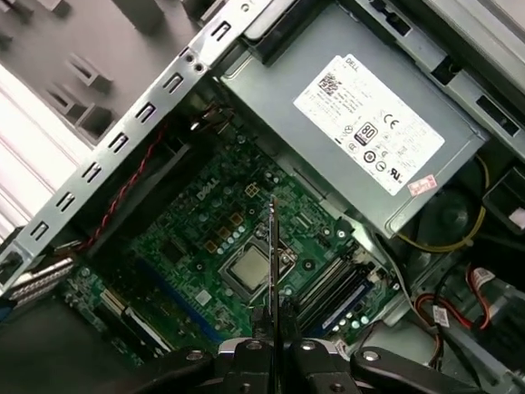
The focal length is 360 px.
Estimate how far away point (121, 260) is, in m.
0.328
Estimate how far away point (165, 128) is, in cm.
20.8
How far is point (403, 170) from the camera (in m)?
0.201
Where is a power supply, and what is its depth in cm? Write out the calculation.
Pixel: (360, 131)
Edge pixels: (287, 50), (434, 192)
Size in pixels = √((434 − 287)² + (192 − 50)²) = 204 px
Physical size ≈ 11.5 cm
Depth = focal length × physical size ÷ size in pixels = 360 × 11.5 ÷ 204 = 20.3 cm
